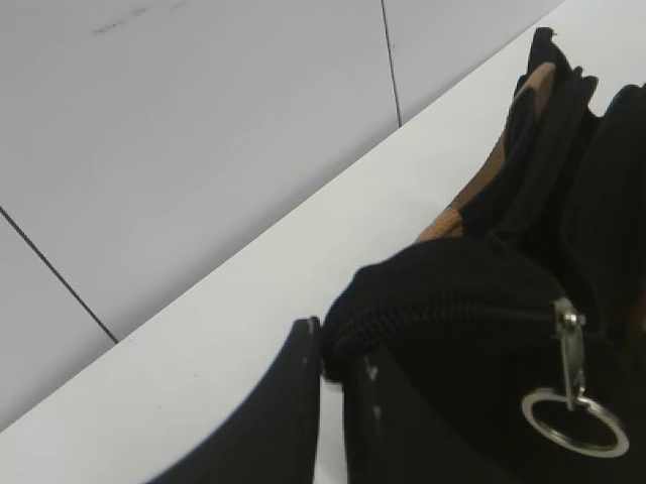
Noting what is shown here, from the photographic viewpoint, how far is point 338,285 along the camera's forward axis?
0.387 m

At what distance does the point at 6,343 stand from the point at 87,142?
0.528ft

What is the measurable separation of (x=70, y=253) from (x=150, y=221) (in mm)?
64

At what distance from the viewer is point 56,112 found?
1.127ft

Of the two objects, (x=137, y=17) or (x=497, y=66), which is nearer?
(x=137, y=17)

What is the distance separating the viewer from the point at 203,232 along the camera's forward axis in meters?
0.440

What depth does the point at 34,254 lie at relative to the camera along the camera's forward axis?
36.6cm

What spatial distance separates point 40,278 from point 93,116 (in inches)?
5.03

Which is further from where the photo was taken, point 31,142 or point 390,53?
point 390,53

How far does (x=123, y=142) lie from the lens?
14.91 inches

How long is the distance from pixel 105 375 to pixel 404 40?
1.401 ft

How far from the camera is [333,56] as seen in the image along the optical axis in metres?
0.479

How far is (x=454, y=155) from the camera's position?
48.4 cm

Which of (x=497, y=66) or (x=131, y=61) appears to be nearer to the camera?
(x=131, y=61)

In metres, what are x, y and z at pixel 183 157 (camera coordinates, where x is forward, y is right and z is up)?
(0.413, -0.118, 0.058)

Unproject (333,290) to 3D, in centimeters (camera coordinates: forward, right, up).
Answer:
(38.4, 0.6, -4.9)

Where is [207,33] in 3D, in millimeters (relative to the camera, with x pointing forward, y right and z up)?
(395, -93, 154)

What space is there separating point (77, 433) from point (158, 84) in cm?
25.3

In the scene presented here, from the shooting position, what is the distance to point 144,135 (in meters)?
0.387

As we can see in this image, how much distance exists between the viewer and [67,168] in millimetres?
361

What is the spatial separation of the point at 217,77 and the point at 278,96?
6.3cm
